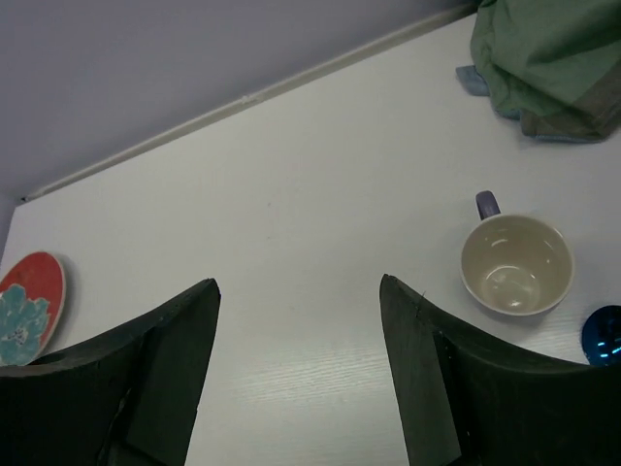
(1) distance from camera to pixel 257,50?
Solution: Maybe 591 millimetres.
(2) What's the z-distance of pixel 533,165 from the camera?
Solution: Depth: 414 millimetres.
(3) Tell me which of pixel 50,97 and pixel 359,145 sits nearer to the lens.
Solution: Pixel 359,145, I think.
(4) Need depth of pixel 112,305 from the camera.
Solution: About 602 millimetres.
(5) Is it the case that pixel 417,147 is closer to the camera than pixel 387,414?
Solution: no
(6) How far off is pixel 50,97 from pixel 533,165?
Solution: roughly 725 millimetres
